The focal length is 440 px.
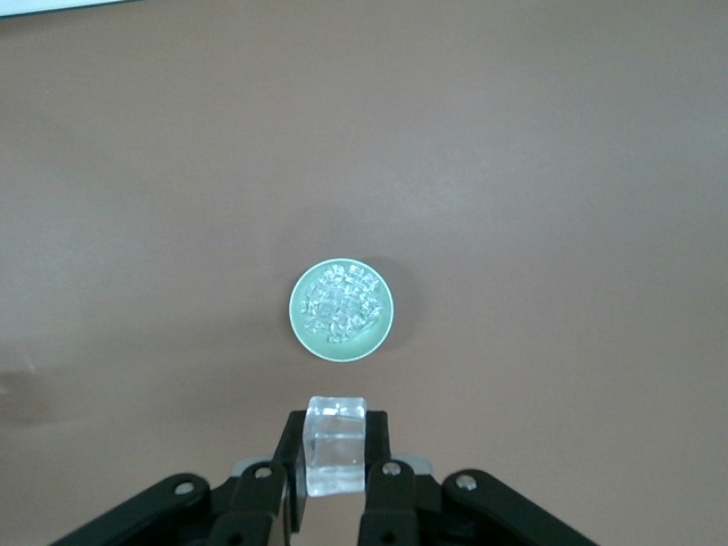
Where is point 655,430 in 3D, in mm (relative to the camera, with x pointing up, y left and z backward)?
(-225, -418, -629)

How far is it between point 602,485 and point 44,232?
87.8 centimetres

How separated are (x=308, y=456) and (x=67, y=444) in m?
0.675

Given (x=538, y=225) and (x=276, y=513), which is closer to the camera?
(x=276, y=513)

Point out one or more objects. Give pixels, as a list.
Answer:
- clear ice cube (336,437)

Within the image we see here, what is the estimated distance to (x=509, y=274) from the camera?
0.613 m

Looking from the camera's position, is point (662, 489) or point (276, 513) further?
point (662, 489)

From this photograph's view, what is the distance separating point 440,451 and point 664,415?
326 millimetres

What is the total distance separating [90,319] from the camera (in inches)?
24.51

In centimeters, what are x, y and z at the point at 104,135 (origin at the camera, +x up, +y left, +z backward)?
(19.2, 36.3, -60.3)

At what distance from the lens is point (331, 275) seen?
0.591 m

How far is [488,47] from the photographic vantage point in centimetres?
59.1

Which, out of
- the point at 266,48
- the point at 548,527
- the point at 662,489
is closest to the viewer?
the point at 548,527

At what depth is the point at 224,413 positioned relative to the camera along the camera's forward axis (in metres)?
0.631

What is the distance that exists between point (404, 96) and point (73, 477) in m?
0.726

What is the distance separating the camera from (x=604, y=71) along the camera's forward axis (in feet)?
1.942

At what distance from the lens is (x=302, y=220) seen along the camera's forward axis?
0.610 m

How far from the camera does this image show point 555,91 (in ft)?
1.950
